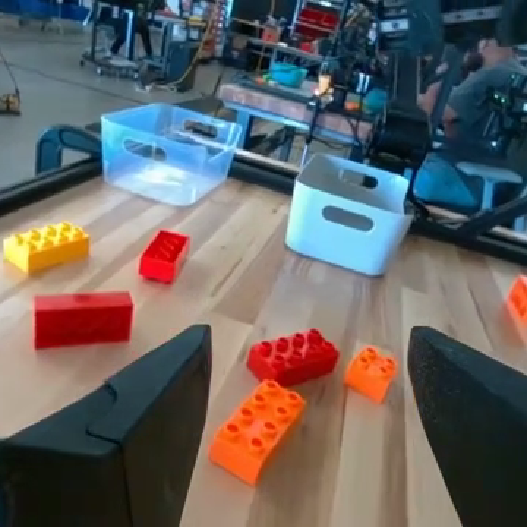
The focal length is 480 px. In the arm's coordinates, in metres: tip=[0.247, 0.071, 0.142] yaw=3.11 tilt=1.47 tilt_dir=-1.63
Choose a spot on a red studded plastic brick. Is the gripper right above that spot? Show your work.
Red studded plastic brick: pixel (294, 356)
Where the gripper would land: below the picture
Error right in the picture ≈ 0.036 m
Error up in the picture ≈ 0.193 m
Picture right, in the arm's axes = (cos(yaw), sin(yaw)) = (cos(3.11), sin(3.11)) = (-1.000, 0.032)
Picture up, in the arm's axes = (-sin(yaw), cos(yaw)) = (-0.032, -1.000)
Move = error right × picture right + error up × picture up = 0.036 × (-1.000, 0.032) + 0.193 × (-0.032, -1.000) = (-0.042, -0.192) m
Goal = tip + move = (0.247, 0.071) + (-0.042, -0.192) = (0.205, -0.121) m
Length of the move = √((-0.042)² + (-0.192)²) = 0.197 m
Lined up (within 0.02 m)? 0.197 ≥ 0.02, so no
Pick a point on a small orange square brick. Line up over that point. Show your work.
Small orange square brick: pixel (369, 372)
Where the gripper would land: below the picture
Error right in the picture ≈ 0.094 m
Error up in the picture ≈ 0.192 m
Picture right, in the arm's axes = (cos(yaw), sin(yaw)) = (cos(3.11), sin(3.11)) = (-1.000, 0.032)
Picture up, in the arm's axes = (-sin(yaw), cos(yaw)) = (-0.032, -1.000)
Move = error right × picture right + error up × picture up = 0.094 × (-1.000, 0.032) + 0.192 × (-0.032, -1.000) = (-0.100, -0.189) m
Goal = tip + move = (0.247, 0.071) + (-0.100, -0.189) = (0.147, -0.118) m
Length of the move = √((-0.100)² + (-0.189)²) = 0.214 m
Already lined up (within 0.02 m)? 0.214 ≥ 0.02, so no
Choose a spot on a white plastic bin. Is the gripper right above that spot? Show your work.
White plastic bin: pixel (349, 215)
Where the gripper would land: below the picture
Error right in the picture ≈ 0.096 m
Error up in the picture ≈ 0.415 m
Picture right, in the arm's axes = (cos(yaw), sin(yaw)) = (cos(3.11), sin(3.11)) = (-1.000, 0.032)
Picture up, in the arm's axes = (-sin(yaw), cos(yaw)) = (-0.032, -1.000)
Move = error right × picture right + error up × picture up = 0.096 × (-1.000, 0.032) + 0.415 × (-0.032, -1.000) = (-0.109, -0.412) m
Goal = tip + move = (0.247, 0.071) + (-0.109, -0.412) = (0.138, -0.341) m
Length of the move = √((-0.109)² + (-0.412)²) = 0.426 m
Lined up (within 0.02 m)? 0.426 ≥ 0.02, so no
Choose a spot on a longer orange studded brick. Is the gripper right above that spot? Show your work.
Longer orange studded brick: pixel (259, 429)
Where the gripper would land: below the picture
Error right in the picture ≈ 0.013 m
Error up in the picture ≈ 0.116 m
Picture right, in the arm's axes = (cos(yaw), sin(yaw)) = (cos(3.11), sin(3.11)) = (-1.000, 0.032)
Picture up, in the arm's axes = (-sin(yaw), cos(yaw)) = (-0.032, -1.000)
Move = error right × picture right + error up × picture up = 0.013 × (-1.000, 0.032) + 0.116 × (-0.032, -1.000) = (-0.017, -0.116) m
Goal = tip + move = (0.247, 0.071) + (-0.017, -0.116) = (0.230, -0.045) m
Length of the move = √((-0.017)² + (-0.116)²) = 0.117 m
Lined up (within 0.02 m)? 0.117 ≥ 0.02, so no
